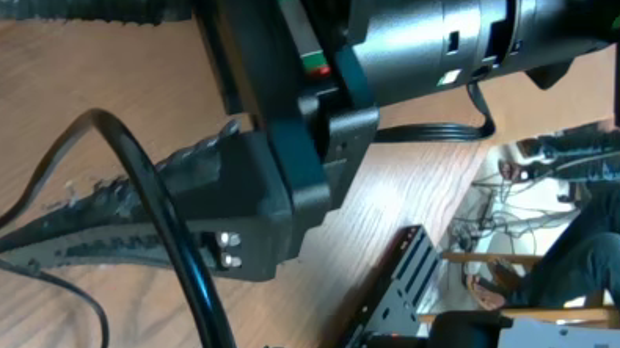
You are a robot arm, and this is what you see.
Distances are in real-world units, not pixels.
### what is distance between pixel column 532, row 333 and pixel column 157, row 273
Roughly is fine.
28 centimetres.

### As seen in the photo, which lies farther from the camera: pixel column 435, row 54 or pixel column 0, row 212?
Pixel column 0, row 212.

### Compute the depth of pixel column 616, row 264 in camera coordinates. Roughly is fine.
163 centimetres.

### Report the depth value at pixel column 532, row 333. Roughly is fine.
39 centimetres.

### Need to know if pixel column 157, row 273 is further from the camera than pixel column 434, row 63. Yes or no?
Yes.

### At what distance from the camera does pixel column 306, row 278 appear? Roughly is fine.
50 centimetres.

